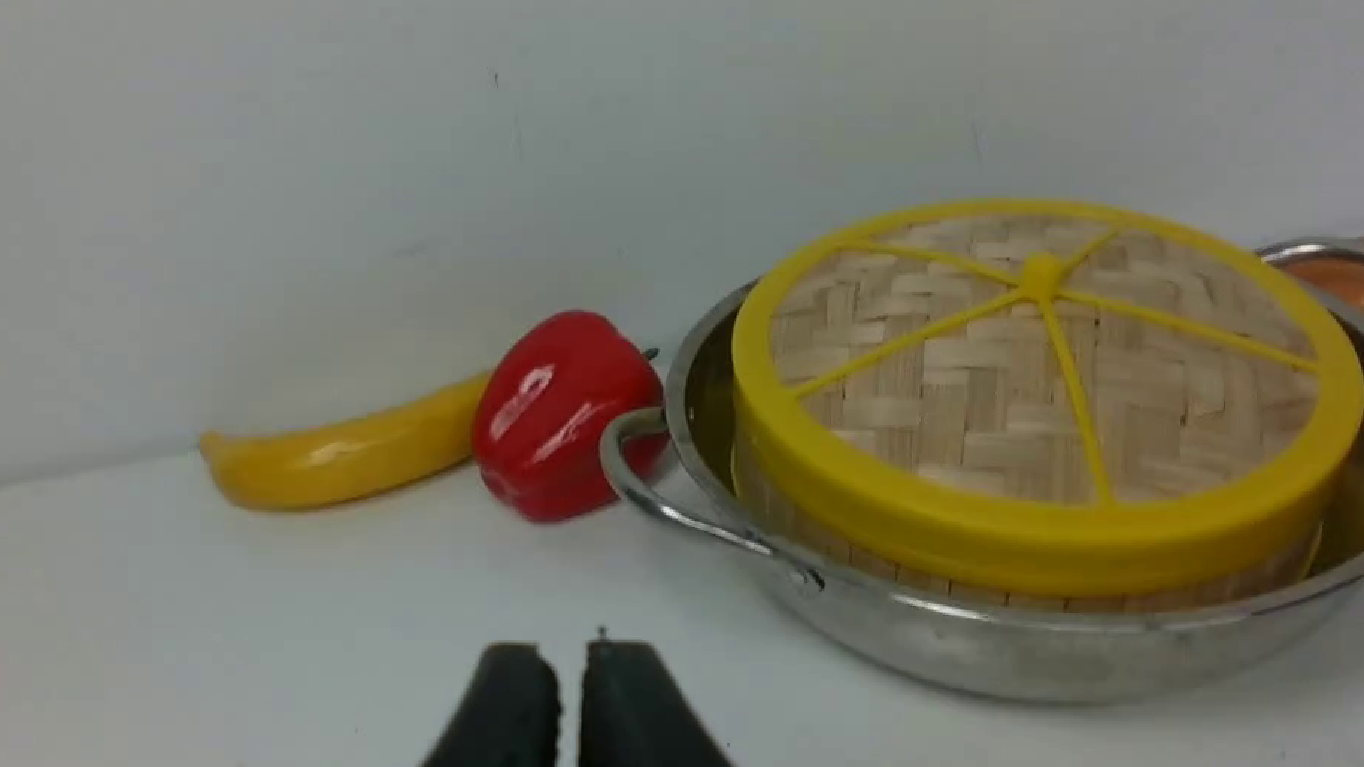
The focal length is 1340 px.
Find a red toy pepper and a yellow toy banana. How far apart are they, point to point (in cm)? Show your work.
Red toy pepper: at (576, 376), depth ≈ 57.2 cm
Yellow toy banana: at (326, 466), depth ≈ 60.5 cm
Gap in the image plane ≈ 11.9 cm
Depth gap = 60.5 − 57.2 = 3.3 cm
Total distance = √(gap in the image plane² + depth gap²) = √(11.9² + 3.3²) = 12.3 cm
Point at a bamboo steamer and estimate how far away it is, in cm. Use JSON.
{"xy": [1048, 391], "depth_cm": 46.5}
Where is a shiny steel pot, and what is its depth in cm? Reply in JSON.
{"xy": [1002, 652], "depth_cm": 43.4}
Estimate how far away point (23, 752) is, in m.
0.513
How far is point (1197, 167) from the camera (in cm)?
67.3
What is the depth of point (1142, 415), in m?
0.456
